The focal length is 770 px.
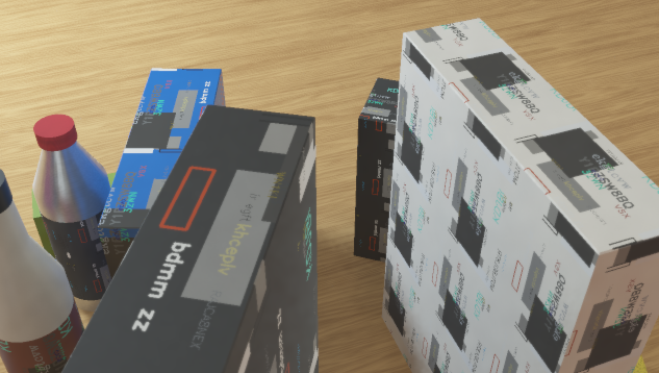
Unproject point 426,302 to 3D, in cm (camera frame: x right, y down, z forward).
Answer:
(7.1, 8.5, 56.0)

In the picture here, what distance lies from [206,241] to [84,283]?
1.174ft

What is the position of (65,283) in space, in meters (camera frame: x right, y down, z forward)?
(-0.180, 0.066, 0.518)

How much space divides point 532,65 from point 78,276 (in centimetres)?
62.7

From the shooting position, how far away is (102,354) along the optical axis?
29.0cm

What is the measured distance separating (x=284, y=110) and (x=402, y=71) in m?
0.418

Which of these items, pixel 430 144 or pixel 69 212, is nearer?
pixel 430 144

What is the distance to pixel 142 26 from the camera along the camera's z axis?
1061 mm

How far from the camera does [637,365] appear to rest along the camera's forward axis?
0.587 metres

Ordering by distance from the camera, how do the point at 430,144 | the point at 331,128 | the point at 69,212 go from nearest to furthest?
the point at 430,144
the point at 69,212
the point at 331,128

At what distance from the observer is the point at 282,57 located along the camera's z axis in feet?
3.281

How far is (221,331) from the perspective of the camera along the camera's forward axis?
0.979 ft

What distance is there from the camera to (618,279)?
14.24 inches

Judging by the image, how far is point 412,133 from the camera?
51.2 cm

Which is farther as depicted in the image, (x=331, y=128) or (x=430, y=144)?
(x=331, y=128)

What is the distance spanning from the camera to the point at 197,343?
0.965ft

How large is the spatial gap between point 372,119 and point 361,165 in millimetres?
49
